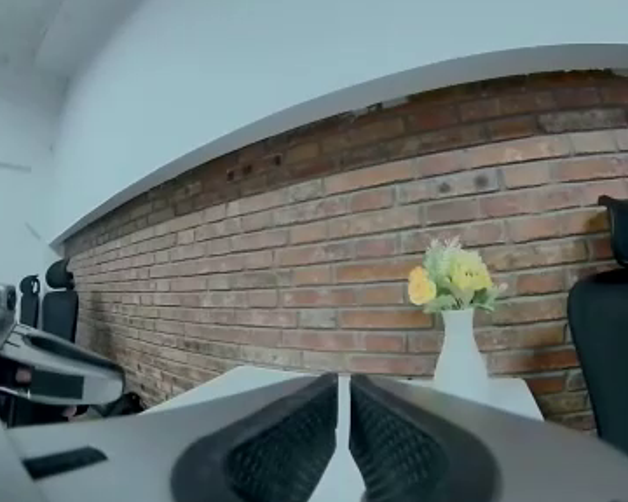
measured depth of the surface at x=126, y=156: 0.972 metres.
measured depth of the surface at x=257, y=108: 0.629 metres.
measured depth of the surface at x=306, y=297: 0.725 metres.
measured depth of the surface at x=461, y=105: 0.524 metres.
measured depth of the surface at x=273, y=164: 0.784 metres.
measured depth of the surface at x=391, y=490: 0.070 metres.
